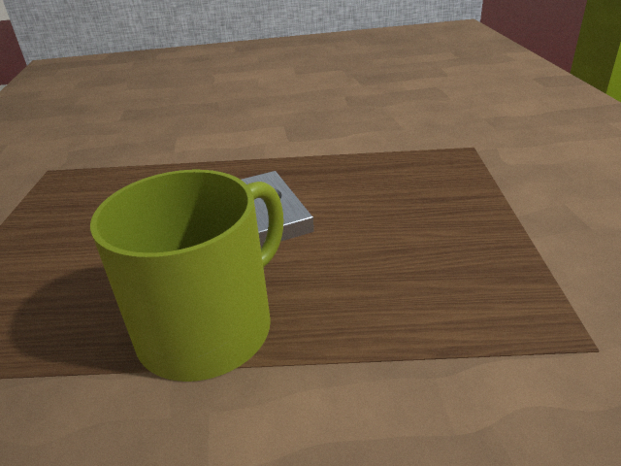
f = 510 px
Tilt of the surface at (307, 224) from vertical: 1°
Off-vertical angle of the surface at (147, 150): 90°
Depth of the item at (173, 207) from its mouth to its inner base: 8.4 centimeters
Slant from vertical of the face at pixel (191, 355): 0°
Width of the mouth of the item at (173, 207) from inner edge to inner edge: 7.8 centimeters
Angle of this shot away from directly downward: 55°
